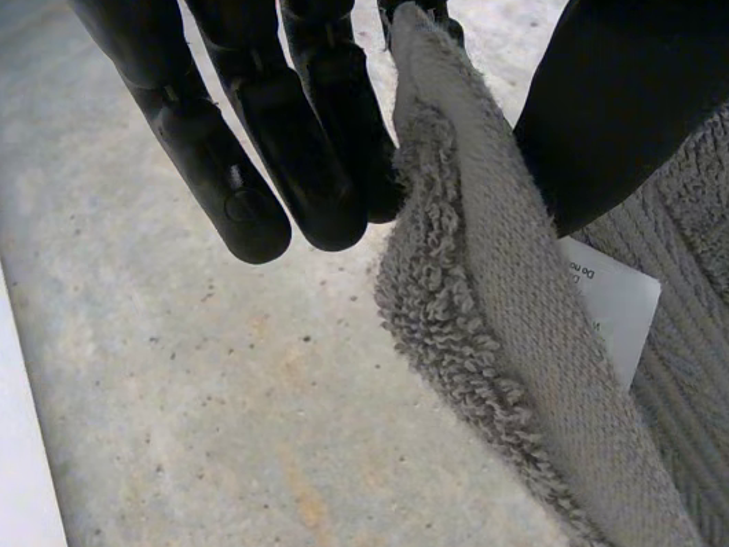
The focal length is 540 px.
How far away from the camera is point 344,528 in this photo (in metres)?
0.495

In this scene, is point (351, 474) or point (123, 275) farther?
point (123, 275)

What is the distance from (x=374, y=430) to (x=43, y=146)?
27.52 inches

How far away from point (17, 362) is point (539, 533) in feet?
1.981

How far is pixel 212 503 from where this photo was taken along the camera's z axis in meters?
0.533

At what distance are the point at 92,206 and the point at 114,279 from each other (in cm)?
13.9

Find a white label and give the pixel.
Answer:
(610,305)

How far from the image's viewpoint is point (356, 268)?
0.615m

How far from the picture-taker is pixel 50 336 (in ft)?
2.218

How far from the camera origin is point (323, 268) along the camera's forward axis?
627 mm

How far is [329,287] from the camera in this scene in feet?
2.009

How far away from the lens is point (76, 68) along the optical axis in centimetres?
94.1

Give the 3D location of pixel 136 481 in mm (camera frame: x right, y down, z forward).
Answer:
(-229, 210, 562)

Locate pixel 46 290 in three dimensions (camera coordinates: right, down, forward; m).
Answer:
(-0.408, 0.022, 0.713)

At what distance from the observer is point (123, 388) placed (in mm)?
617

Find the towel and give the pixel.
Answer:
(504, 334)

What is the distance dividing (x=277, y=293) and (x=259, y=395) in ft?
0.384

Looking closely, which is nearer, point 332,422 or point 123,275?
point 332,422
